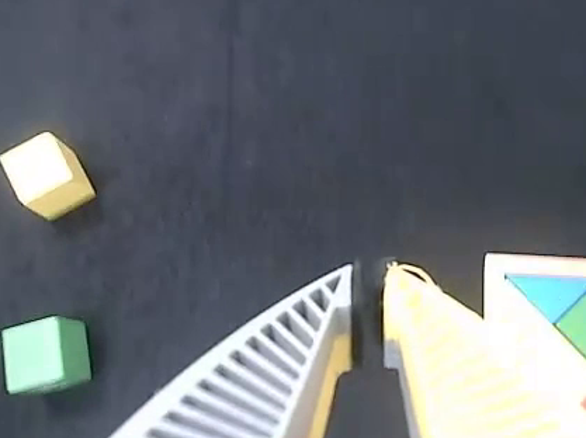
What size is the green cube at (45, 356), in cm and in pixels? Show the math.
Real size ≈ 3.8 cm
Endpoints: (42, 318), (49, 392)
Size in pixels = √((49 − 42)² + (392 − 318)²) = 74 px
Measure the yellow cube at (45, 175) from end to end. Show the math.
Real size ≈ 4.6 cm
Endpoints: (27, 141), (66, 212)
Size in pixels = √((66 − 27)² + (212 − 141)²) = 81 px
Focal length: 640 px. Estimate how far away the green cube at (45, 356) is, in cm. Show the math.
Depth = focal length × real size / size in pixels = 640 × 3.8 / 74 = 32.9 cm
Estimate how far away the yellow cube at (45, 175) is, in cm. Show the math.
Depth = focal length × real size / size in pixels = 640 × 4.6 / 81 = 36.3 cm
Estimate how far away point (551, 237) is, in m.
0.358
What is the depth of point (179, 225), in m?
0.372
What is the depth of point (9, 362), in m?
0.329
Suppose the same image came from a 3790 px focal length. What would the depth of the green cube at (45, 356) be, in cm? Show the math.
Depth = focal length × real size / size in pixels = 3790 × 3.8 / 74 = 194.6 cm
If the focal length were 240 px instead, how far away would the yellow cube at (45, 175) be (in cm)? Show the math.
Depth = focal length × real size / size in pixels = 240 × 4.6 / 81 = 13.6 cm
